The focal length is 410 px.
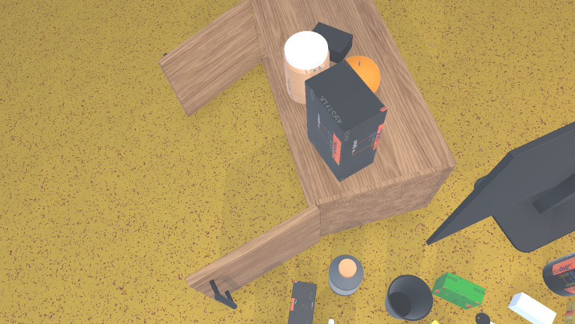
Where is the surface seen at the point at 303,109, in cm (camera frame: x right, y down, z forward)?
(3.0, -9.7, 75.6)

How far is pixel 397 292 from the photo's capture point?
80.8cm

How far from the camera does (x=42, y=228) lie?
91.8 cm

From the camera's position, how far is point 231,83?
3.419 feet

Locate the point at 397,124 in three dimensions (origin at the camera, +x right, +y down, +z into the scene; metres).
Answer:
(0.193, -0.067, 0.730)

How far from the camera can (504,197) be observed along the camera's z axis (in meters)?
0.62

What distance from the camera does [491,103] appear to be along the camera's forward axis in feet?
3.19

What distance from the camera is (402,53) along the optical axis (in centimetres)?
105.1

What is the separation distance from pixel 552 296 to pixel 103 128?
3.413 feet

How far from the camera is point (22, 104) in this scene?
107.1 cm

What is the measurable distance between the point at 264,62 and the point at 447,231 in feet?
2.02

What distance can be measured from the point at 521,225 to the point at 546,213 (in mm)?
61

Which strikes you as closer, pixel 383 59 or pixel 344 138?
pixel 344 138

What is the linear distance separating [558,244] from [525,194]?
0.22 m

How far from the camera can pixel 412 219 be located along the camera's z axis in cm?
87.1

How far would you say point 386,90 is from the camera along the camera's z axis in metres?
0.76

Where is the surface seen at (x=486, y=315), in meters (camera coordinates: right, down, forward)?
(0.368, 0.284, 0.782)

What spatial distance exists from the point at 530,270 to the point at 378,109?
517 millimetres

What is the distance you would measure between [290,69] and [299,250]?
0.37 meters
